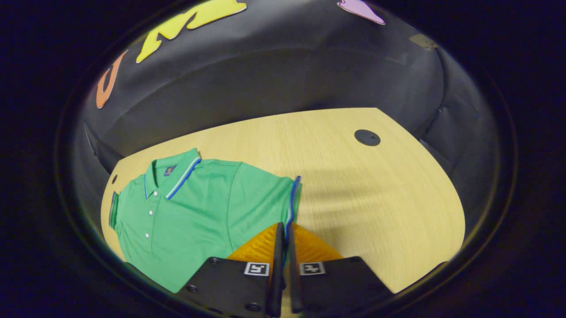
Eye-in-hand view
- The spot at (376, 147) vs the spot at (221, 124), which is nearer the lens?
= spot at (376, 147)
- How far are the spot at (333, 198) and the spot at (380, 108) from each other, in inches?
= 15.1
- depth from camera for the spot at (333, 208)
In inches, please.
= 5.9
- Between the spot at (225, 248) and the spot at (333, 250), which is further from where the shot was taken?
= spot at (225, 248)
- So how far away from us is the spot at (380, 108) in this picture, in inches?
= 13.5
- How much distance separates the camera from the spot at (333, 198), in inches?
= 6.3
